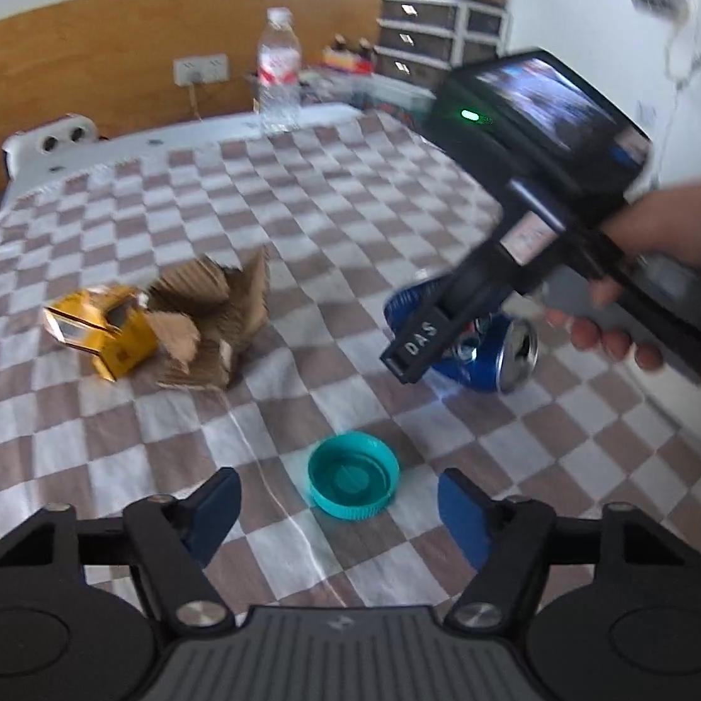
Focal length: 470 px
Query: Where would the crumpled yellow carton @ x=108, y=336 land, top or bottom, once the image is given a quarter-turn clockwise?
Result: top
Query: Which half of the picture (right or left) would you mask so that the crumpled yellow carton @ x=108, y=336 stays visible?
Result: right
